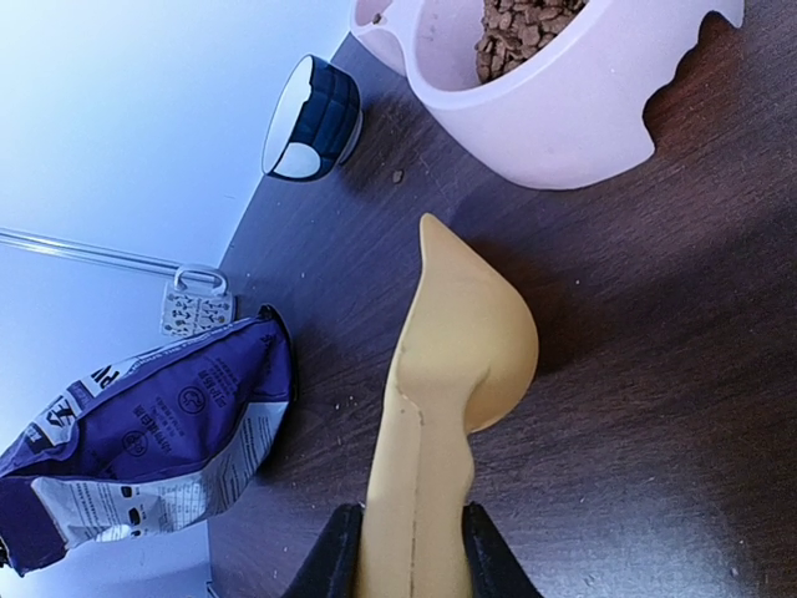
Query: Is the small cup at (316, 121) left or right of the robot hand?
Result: Going by the photo, left.
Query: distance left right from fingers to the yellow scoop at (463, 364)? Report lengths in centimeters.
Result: My estimate is 1.4 cm to the right.
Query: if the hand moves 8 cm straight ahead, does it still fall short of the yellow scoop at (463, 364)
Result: No.
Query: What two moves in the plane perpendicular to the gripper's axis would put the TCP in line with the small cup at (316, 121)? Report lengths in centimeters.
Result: Go 6.9 cm to the left and 8.9 cm up.
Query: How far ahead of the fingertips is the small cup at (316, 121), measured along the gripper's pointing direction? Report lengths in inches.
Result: About 10.3 in along the axis.
